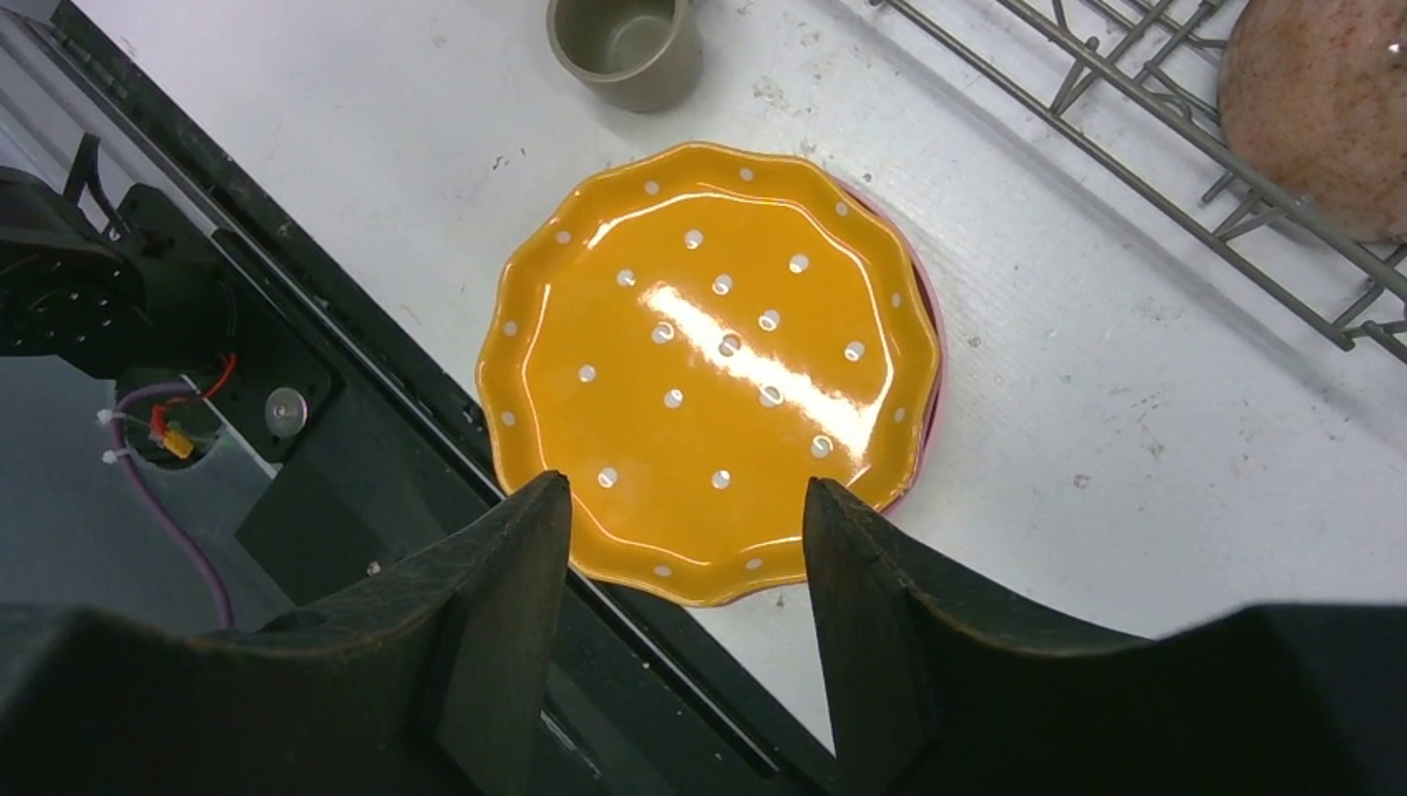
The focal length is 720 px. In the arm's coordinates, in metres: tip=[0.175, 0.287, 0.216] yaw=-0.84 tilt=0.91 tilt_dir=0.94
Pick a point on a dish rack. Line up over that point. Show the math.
Dish rack: at (1155, 32)
Going straight down, the gripper lands at: (790, 443)
Error right in the picture ≈ 0.157 m
Error up in the picture ≈ 0.183 m
Picture right, in the arm's axes = (cos(yaw), sin(yaw)) = (cos(-0.84), sin(-0.84)) = (0.667, -0.745)
Picture up, in the arm's axes = (-sin(yaw), cos(yaw)) = (0.745, 0.667)
Move = error right · picture right + error up · picture up = 0.157 · (0.667, -0.745) + 0.183 · (0.745, 0.667) = (0.241, 0.005) m
Goal = tip + move = (0.175, 0.287) + (0.241, 0.005) = (0.416, 0.292) m
Distance to move = √(0.241² + 0.005²) = 0.241 m
Lined up before moving (within 0.02 m)? 0.241 ≥ 0.02, so no
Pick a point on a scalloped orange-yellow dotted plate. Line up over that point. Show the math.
Scalloped orange-yellow dotted plate: at (710, 355)
Going straight down, the gripper lands at: (790, 443)
Error right in the picture ≈ -0.035 m
Error up in the picture ≈ 0.038 m
Picture right, in the arm's axes = (cos(yaw), sin(yaw)) = (cos(-0.84), sin(-0.84)) = (0.667, -0.745)
Picture up, in the arm's axes = (-sin(yaw), cos(yaw)) = (0.745, 0.667)
Move = error right · picture right + error up · picture up = -0.035 · (0.667, -0.745) + 0.038 · (0.745, 0.667) = (0.005, 0.051) m
Goal = tip + move = (0.175, 0.287) + (0.005, 0.051) = (0.180, 0.338) m
Distance to move = √(0.005² + 0.051²) = 0.051 m
Lined up before moving (within 0.02 m)? 0.051 ≥ 0.02, so no
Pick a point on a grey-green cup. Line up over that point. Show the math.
Grey-green cup: at (647, 83)
Going straight down, the gripper lands at: (790, 443)
Error right in the picture ≈ -0.068 m
Error up in the picture ≈ 0.168 m
Picture right, in the arm's axes = (cos(yaw), sin(yaw)) = (cos(-0.84), sin(-0.84)) = (0.667, -0.745)
Picture up, in the arm's axes = (-sin(yaw), cos(yaw)) = (0.745, 0.667)
Move = error right · picture right + error up · picture up = -0.068 · (0.667, -0.745) + 0.168 · (0.745, 0.667) = (0.080, 0.163) m
Goal = tip + move = (0.175, 0.287) + (0.080, 0.163) = (0.255, 0.450) m
Distance to move = √(0.080² + 0.163²) = 0.182 m
Lined up before moving (within 0.02 m)? 0.182 ≥ 0.02, so no
